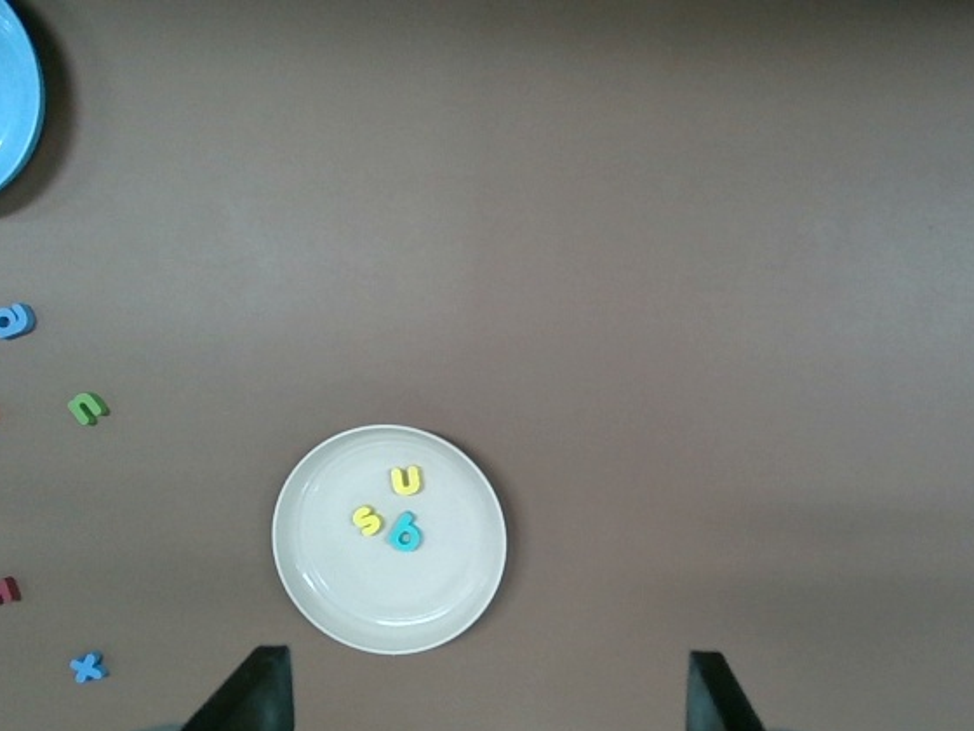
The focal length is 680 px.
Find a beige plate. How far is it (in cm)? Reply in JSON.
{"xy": [353, 601], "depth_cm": 59.2}
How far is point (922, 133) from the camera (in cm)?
53.7
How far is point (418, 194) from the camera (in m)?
0.55
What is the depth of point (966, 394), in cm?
56.0
